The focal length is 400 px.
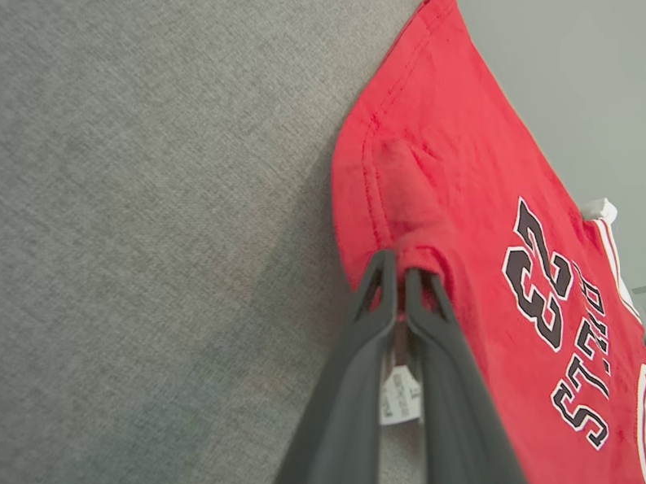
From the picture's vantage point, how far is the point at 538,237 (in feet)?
0.90

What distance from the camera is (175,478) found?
0.431ft

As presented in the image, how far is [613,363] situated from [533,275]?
0.14 meters

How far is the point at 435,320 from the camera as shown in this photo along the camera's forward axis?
79 millimetres

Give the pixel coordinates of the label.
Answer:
(399, 396)

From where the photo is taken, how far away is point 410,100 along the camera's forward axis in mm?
223

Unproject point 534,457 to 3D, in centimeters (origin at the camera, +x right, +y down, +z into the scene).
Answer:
(11.4, 11.7, 19.8)

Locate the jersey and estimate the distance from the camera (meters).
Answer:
(485, 206), 0.242 meters

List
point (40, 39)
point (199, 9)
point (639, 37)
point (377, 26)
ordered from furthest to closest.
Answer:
point (639, 37) > point (377, 26) > point (199, 9) > point (40, 39)

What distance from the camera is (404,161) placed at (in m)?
0.18

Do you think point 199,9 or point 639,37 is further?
point 639,37

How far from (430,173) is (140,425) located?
17.0cm

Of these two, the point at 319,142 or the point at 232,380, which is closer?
the point at 232,380

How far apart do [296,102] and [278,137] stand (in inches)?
0.84

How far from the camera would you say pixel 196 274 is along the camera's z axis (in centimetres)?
13.9

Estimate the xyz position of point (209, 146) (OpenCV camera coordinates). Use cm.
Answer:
(-3.9, -3.4, 14.9)

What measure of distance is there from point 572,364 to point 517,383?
7.8cm

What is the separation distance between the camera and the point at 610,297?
1.100ft

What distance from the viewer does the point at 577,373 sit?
0.851 feet
